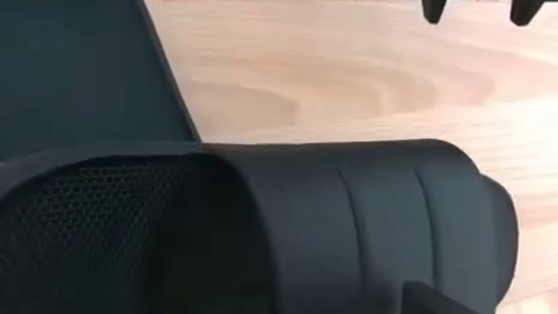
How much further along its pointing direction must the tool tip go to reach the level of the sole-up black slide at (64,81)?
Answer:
Close to 0.095 m.
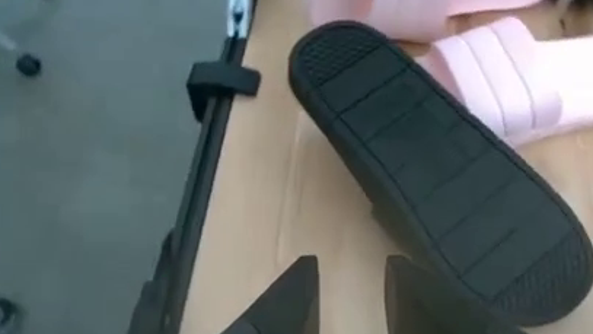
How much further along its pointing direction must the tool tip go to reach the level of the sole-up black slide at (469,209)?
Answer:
Close to 0.183 m.
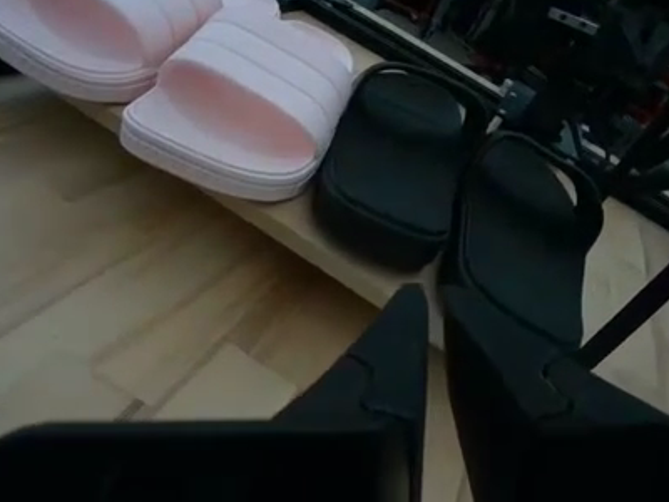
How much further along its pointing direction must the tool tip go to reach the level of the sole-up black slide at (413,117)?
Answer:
Close to 0.302 m.
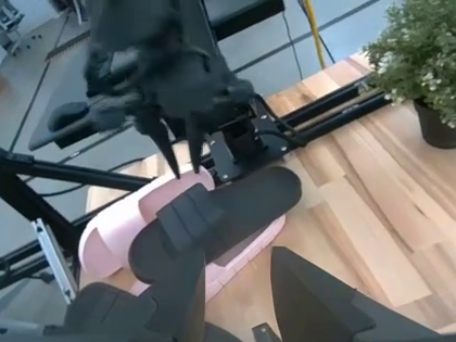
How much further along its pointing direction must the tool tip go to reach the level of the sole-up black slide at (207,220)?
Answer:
Close to 0.297 m.
